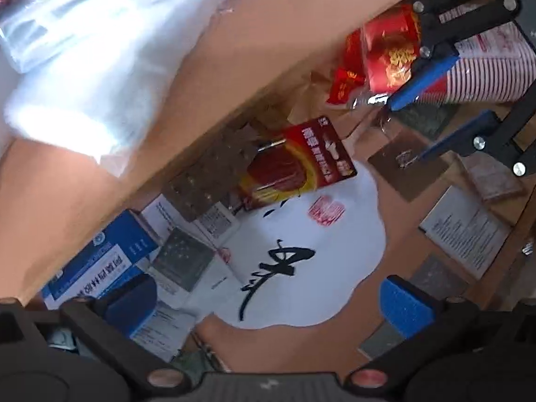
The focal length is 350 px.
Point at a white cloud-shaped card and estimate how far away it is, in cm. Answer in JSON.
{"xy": [307, 254], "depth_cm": 30.0}
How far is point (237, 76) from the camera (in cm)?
14.2
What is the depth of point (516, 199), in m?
0.28
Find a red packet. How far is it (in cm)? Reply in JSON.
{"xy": [302, 164], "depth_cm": 34.1}
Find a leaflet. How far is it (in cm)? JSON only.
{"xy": [462, 230], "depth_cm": 28.4}
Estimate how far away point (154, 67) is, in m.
0.12
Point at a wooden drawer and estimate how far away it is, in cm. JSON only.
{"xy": [399, 248], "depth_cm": 29.0}
